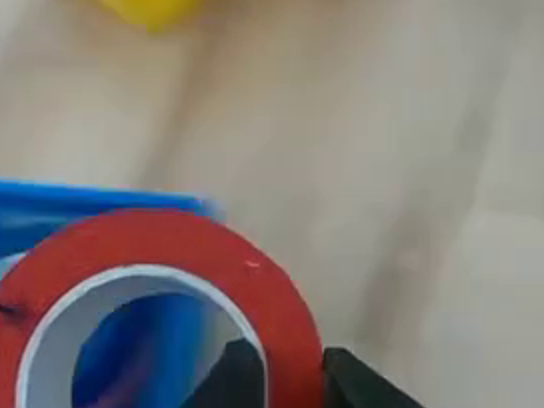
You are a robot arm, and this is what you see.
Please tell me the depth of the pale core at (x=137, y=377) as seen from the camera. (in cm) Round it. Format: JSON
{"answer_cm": 22}

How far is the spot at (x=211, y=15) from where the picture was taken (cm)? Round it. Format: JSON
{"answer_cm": 35}

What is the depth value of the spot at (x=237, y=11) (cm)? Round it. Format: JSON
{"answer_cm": 35}

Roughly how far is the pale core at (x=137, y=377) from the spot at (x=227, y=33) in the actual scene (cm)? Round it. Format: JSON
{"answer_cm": 20}

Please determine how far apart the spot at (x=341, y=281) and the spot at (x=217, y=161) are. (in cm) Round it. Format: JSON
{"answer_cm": 8}

